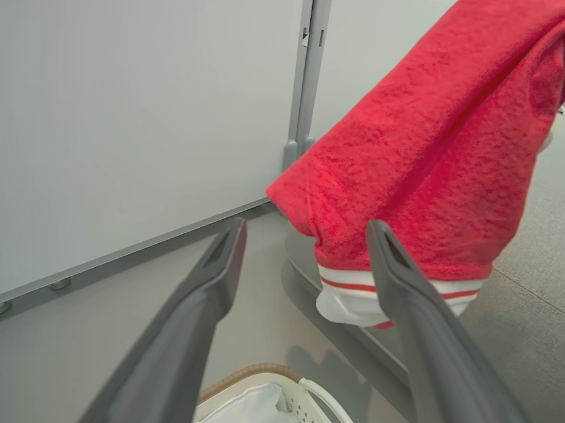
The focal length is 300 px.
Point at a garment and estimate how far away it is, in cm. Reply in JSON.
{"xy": [433, 154], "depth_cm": 15.7}
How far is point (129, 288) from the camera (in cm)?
62.9
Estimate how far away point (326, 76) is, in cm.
76.3
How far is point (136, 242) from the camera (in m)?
0.631
